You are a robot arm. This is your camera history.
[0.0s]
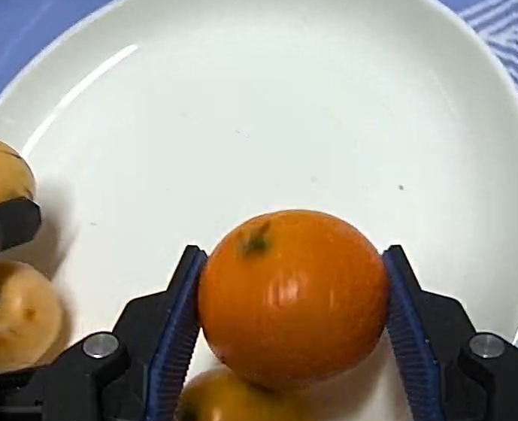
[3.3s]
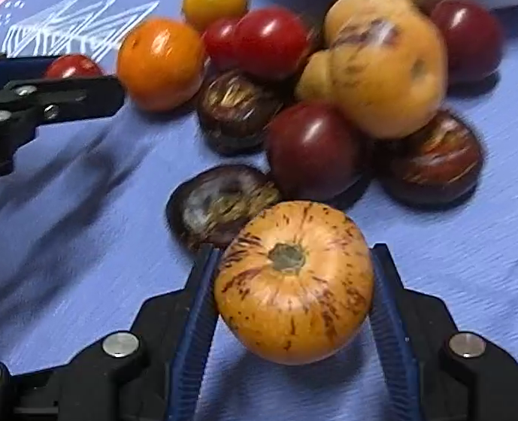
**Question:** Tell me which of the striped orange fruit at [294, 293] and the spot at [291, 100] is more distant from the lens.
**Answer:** the spot at [291, 100]

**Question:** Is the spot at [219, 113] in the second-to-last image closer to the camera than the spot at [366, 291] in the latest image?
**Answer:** no

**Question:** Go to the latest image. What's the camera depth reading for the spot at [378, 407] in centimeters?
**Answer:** 13.4 centimeters

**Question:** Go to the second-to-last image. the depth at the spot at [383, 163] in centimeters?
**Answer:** 16.8 centimeters

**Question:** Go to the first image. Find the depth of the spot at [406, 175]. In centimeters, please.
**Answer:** 16.3 centimeters

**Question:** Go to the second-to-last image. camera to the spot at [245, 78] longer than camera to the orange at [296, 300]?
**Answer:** yes

